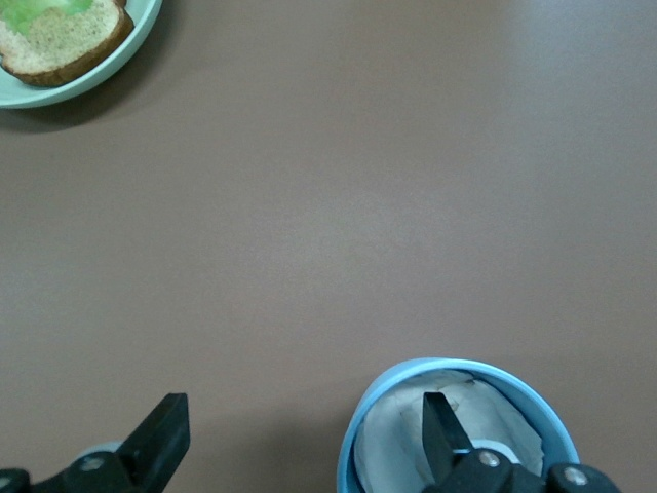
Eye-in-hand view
How much approach distance remains between the fingertips and the plate @ <140, 41>? Measure in centimetres.
11.8 centimeters.
To aim at the plate @ <140, 41>, where should the TCP go, across and up or down? Measure in centimetres.
Left by 11.9 centimeters, up by 19.3 centimeters.
